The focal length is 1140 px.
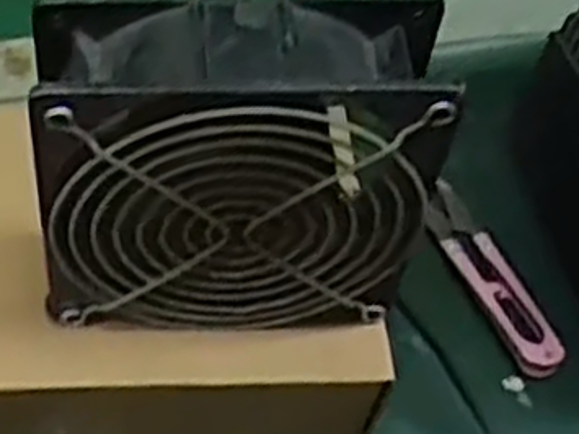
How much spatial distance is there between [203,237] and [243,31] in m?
0.07

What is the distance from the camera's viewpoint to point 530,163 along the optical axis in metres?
0.53

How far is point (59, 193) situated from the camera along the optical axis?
33.6 centimetres

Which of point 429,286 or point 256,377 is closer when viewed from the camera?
point 256,377

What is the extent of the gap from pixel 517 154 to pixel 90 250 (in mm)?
246

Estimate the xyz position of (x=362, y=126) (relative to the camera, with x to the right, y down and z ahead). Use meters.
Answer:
(0.020, -0.025, 0.328)

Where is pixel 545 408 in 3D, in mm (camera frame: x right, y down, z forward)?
(101, 77, 467)

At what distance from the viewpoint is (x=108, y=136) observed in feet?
1.04

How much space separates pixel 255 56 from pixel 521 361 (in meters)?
0.21

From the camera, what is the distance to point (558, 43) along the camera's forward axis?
503 millimetres

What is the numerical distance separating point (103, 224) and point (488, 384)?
0.20 metres

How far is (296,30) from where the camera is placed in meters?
0.33

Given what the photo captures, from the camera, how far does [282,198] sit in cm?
34.6

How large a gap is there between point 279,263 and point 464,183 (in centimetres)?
22.6

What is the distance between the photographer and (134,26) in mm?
331

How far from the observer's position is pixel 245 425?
42.4cm

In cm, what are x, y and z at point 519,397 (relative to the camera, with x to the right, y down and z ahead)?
(9.1, 7.2, 46.5)

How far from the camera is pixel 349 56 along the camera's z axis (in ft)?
1.11

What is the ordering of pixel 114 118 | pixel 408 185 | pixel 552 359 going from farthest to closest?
pixel 552 359 > pixel 408 185 > pixel 114 118

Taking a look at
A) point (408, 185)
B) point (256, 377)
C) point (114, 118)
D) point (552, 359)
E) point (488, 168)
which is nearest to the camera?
point (114, 118)

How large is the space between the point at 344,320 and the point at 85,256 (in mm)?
102

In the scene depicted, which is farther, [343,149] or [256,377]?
[256,377]
